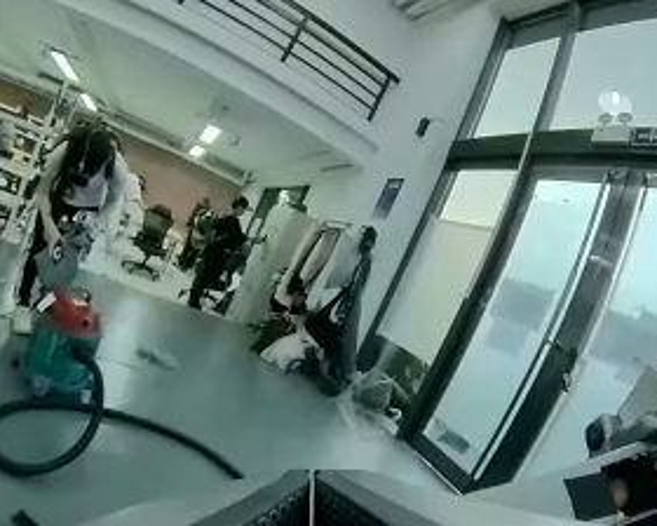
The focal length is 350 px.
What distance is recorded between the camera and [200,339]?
2.884m

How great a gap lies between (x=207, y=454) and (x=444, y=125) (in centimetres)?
346.1

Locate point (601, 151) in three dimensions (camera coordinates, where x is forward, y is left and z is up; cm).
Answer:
(207.0, -184.2, 78.2)

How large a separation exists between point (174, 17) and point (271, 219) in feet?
9.109

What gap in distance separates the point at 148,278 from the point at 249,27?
3921 millimetres

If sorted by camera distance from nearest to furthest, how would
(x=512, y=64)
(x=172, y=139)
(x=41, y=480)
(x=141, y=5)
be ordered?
(x=41, y=480), (x=141, y=5), (x=512, y=64), (x=172, y=139)

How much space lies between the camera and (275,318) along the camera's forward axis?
335.5 cm

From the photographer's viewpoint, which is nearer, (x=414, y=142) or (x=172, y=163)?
(x=414, y=142)

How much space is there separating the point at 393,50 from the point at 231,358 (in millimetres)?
4208

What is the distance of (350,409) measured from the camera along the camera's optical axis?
257.4cm

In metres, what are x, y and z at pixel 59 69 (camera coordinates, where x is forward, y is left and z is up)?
(4.406, 4.123, 3.159)

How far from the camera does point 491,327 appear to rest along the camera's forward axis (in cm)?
243.3

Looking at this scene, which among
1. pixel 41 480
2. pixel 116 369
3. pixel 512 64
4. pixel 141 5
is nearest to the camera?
pixel 41 480

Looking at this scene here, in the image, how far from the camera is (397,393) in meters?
2.838

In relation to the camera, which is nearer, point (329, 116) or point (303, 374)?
point (303, 374)

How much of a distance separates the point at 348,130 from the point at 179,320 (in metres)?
2.823

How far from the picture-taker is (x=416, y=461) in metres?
2.296

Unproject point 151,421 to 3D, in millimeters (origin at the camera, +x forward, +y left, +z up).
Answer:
(1388, 796, -708)

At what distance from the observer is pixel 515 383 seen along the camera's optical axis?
6.850 ft

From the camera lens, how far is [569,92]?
261.2 centimetres

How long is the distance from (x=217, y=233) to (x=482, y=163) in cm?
323.2

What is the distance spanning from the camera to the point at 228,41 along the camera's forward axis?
3.239 meters

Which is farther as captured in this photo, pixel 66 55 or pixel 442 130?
pixel 66 55
